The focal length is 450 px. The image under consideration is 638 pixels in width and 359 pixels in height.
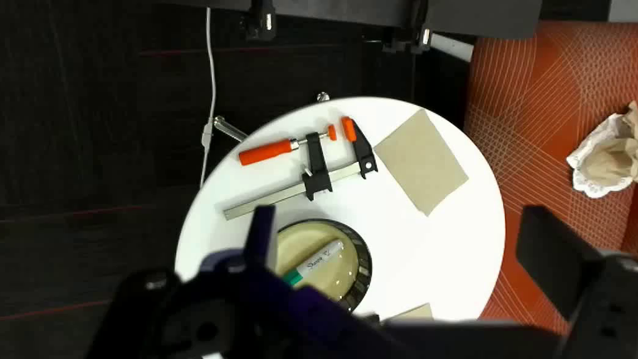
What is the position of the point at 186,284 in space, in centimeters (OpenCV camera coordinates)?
(-3.4, 2.7, 11.5)

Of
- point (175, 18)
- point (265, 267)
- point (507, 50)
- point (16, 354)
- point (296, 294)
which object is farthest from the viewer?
point (16, 354)

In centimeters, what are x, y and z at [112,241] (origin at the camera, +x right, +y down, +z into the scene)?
(-64.9, 19.5, 140.1)

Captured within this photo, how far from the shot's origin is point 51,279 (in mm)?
1394

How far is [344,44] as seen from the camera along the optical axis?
4.572 ft

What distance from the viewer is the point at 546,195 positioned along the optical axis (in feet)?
3.286

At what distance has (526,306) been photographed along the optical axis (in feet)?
3.864

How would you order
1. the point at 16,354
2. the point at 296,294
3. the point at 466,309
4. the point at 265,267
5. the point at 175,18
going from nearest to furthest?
the point at 296,294
the point at 265,267
the point at 466,309
the point at 175,18
the point at 16,354

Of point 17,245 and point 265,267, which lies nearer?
point 265,267

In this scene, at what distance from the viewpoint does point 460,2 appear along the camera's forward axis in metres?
0.679

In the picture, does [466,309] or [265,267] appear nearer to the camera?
[265,267]

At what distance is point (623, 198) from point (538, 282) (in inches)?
42.82

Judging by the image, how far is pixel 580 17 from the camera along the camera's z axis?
1519 millimetres

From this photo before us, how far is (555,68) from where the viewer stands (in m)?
0.925

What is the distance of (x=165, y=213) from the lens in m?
1.417

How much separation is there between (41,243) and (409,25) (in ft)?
4.140

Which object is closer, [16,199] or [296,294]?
[296,294]

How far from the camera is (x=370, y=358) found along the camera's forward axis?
76mm

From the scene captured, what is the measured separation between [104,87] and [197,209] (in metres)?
0.766

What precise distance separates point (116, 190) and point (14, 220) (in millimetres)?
296

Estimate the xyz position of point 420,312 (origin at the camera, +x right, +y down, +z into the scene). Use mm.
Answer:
(194, 255, 864)

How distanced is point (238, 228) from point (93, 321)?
1052mm

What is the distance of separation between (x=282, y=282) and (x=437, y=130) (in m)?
0.676
